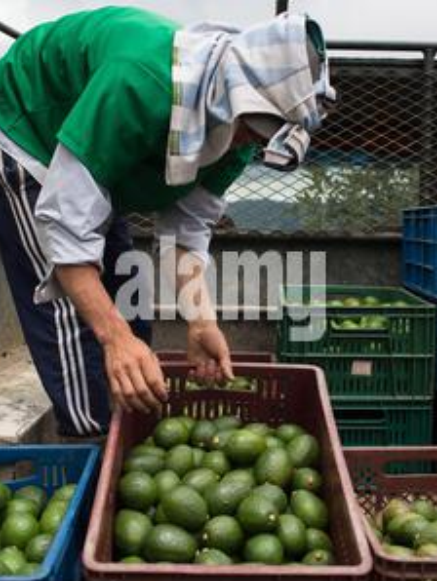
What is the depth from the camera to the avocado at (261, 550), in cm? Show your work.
Edge pixels: (243, 549), (284, 549)
Real size across the view ≈ 8.8 cm
Size in pixels = 284 − 243 = 41 px
Focal length ≈ 740 px
Depth = focal length × real size ÷ size in pixels = 740 × 8.8 ÷ 41 = 158.8 cm
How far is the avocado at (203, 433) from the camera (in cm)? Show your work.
Edge pixels: (203, 420), (203, 447)
Real size across the view ≈ 8.1 cm
Size in pixels = 447 − 420 = 27 px
Depth = focal length × real size ÷ size in pixels = 740 × 8.1 ÷ 27 = 222.0 cm
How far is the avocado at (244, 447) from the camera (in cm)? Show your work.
Edge pixels: (257, 431), (231, 462)
Real size across the view ≈ 11.0 cm
Size in pixels = √((257 − 231)² + (462 − 431)²) = 40 px
Depth = focal length × real size ÷ size in pixels = 740 × 11.0 ÷ 40 = 203.5 cm
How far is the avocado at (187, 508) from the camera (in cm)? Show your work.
Edge pixels: (159, 508), (208, 508)
Real size across the view ≈ 11.5 cm
Size in pixels = 208 − 159 = 49 px
Depth = focal length × real size ÷ size in pixels = 740 × 11.5 ÷ 49 = 173.7 cm
